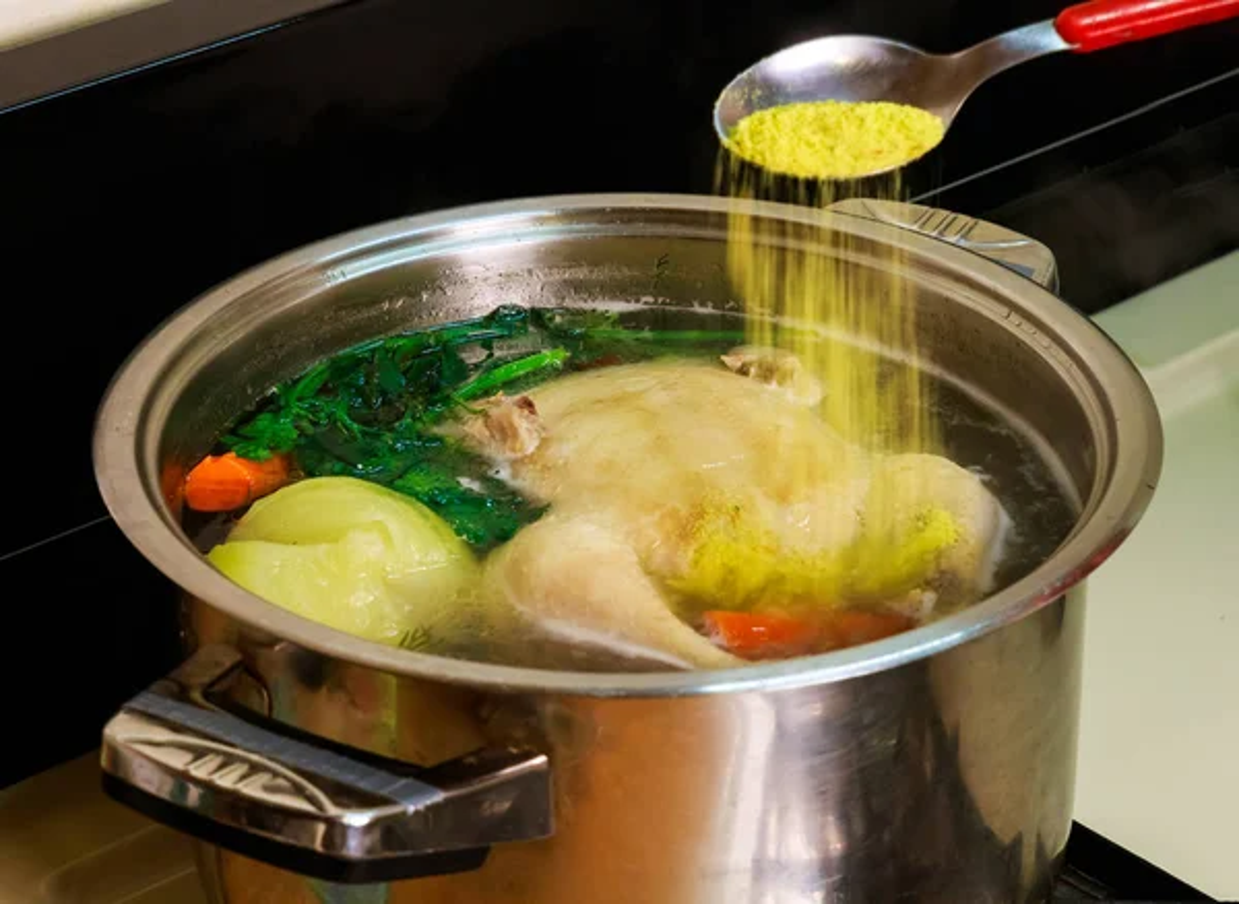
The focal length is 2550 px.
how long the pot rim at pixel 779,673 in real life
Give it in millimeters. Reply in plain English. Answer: Roughly 242 mm at its longest.
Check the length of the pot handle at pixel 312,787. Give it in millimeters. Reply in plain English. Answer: I'd put the pot handle at pixel 312,787 at 97 mm.
